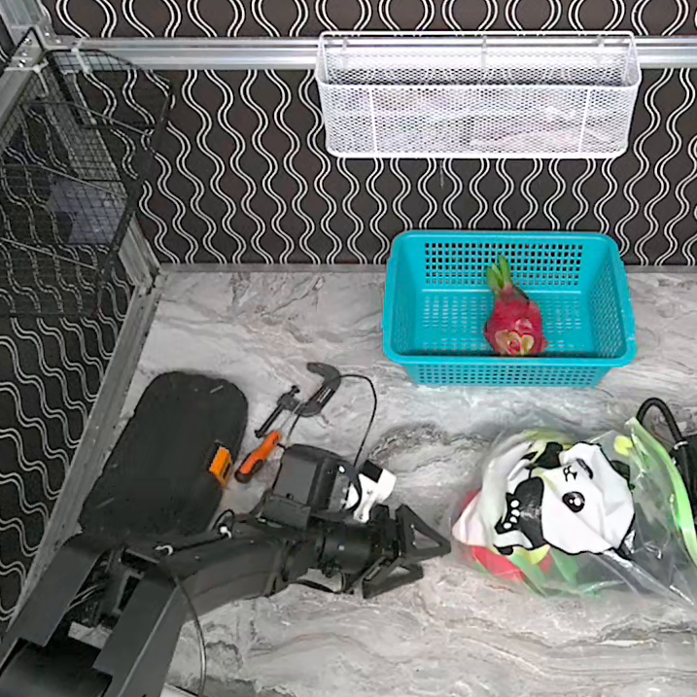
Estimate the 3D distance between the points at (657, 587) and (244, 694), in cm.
47.6
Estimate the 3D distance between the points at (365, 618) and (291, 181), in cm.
66.9
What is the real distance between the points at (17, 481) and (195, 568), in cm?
53.7
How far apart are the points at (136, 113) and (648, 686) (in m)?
1.017
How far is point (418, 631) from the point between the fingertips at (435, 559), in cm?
8.6
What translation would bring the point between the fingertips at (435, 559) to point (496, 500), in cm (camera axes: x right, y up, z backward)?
7.0, 7.6, 2.4
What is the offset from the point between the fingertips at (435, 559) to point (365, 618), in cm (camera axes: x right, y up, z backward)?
-8.4, -7.3, -0.6
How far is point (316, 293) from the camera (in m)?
1.202
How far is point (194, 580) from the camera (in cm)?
48.9
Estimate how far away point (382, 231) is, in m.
1.224
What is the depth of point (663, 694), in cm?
82.0
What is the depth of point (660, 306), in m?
1.190
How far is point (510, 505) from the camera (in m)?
0.803
